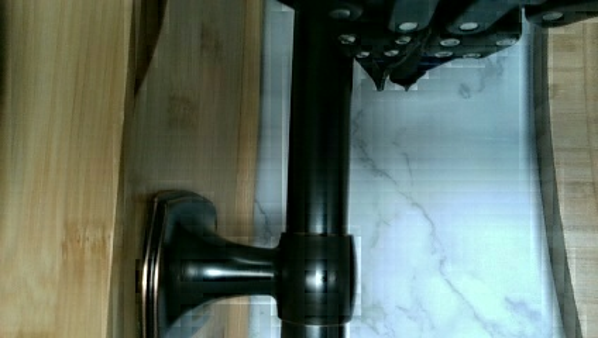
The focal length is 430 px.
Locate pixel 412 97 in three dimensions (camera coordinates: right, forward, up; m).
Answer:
(0.053, 0.217, 0.033)

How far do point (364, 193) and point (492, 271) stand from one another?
0.069m

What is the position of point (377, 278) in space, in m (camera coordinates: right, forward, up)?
(0.035, 0.211, -0.055)

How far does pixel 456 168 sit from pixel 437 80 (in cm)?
4.4

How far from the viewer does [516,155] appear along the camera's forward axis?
0.676 ft

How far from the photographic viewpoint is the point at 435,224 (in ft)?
0.685

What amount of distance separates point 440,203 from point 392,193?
2.3 centimetres

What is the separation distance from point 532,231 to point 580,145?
0.044 meters

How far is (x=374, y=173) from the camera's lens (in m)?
0.216

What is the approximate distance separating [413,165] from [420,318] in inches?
2.86

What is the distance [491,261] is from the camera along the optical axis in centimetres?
20.3

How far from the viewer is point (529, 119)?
207 mm

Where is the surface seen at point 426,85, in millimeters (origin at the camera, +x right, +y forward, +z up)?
(60, 216, 39)

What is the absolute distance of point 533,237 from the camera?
20.1cm

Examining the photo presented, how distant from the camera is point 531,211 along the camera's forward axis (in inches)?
7.97

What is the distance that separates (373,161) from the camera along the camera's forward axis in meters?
0.217

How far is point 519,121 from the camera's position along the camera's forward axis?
207 millimetres

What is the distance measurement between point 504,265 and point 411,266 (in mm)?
42
